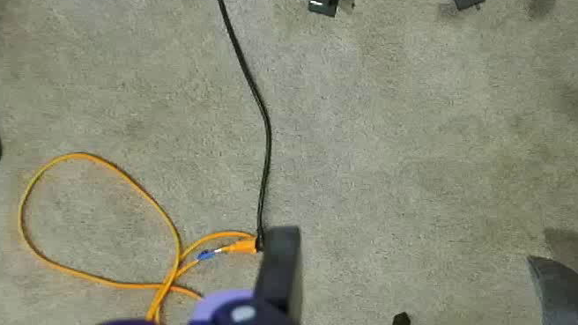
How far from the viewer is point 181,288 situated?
1.435 metres

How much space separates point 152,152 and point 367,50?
0.509 metres

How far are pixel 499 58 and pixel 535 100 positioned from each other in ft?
0.339

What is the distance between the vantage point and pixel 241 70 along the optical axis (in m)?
1.330

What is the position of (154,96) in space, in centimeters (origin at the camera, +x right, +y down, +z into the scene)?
(-27.6, -13.7, 139.8)

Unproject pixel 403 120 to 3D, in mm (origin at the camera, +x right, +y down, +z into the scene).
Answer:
(224, -82, 1241)

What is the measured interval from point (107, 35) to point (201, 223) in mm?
438

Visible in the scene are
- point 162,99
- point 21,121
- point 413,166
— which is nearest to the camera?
point 413,166

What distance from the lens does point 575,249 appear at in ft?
3.829

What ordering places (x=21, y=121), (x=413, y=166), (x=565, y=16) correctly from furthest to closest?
(x=21, y=121) → (x=413, y=166) → (x=565, y=16)

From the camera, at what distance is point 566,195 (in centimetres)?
116.4

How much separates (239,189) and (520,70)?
2.001 feet

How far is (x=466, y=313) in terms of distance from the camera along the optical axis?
4.085 feet

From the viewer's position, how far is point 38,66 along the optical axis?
4.846 feet

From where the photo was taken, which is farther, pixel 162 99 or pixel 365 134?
pixel 162 99

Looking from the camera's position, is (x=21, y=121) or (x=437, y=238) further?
(x=21, y=121)

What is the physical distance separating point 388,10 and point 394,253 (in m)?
0.475

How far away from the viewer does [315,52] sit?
127.8 cm

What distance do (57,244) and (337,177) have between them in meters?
0.676

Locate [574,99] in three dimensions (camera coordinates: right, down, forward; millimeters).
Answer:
(524, -116, 1143)

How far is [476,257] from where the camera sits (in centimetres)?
122.8

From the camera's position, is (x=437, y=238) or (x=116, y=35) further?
(x=116, y=35)

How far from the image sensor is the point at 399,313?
128.5 centimetres
